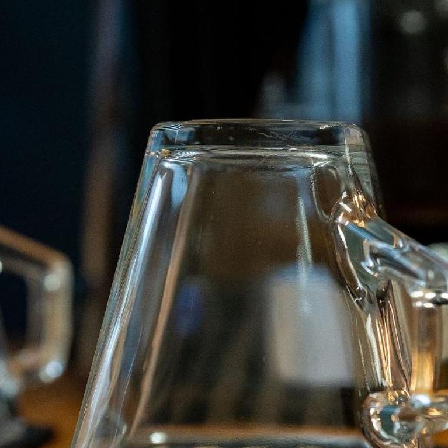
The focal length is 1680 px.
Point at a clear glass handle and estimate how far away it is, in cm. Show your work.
Position in the image: (412, 340)
Edges: (365, 200), (431, 431)
Size in the image = √((431 - 365)² + (431 - 200)²) = 240 px
Real size ≈ 6.1 cm
Distance from the camera = focal length × real size / size in the image = 1680 × 6.1 / 240 = 42.7 cm
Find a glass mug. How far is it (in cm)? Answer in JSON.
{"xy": [267, 323], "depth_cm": 46.7}
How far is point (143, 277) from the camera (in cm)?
44.5
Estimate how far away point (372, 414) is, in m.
0.429
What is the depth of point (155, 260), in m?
0.447
